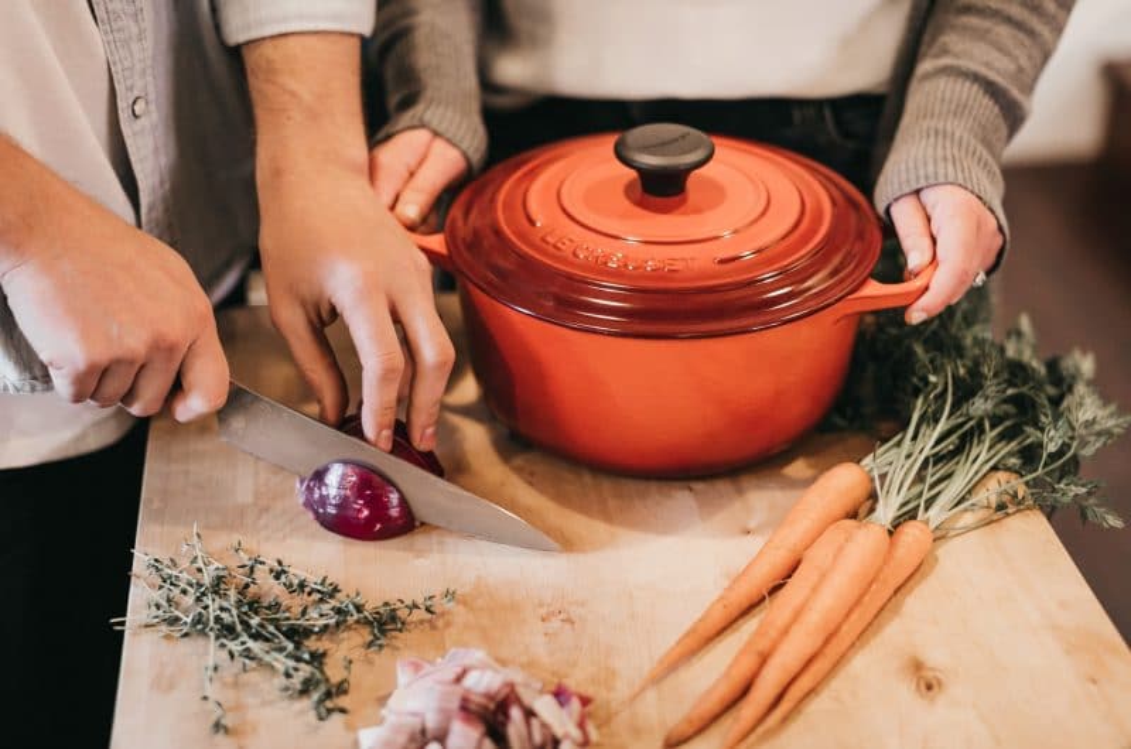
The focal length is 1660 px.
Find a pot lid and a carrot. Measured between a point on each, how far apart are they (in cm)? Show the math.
Pot lid: at (662, 233), depth ≈ 87.1 cm
Carrot: at (772, 561), depth ≈ 85.7 cm
Offset across the image ≈ 18.0 cm
Depth offset = 87.1 − 85.7 = 1.4 cm
Distance = √(offset across the image² + depth offset²) = √(18.0² + 1.4²) = 18.1 cm
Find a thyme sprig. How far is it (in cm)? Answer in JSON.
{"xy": [266, 619], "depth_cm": 82.4}
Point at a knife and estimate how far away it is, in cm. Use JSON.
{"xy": [331, 443], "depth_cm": 86.3}
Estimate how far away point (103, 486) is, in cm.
95.8
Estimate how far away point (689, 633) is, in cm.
82.1
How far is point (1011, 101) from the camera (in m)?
0.97
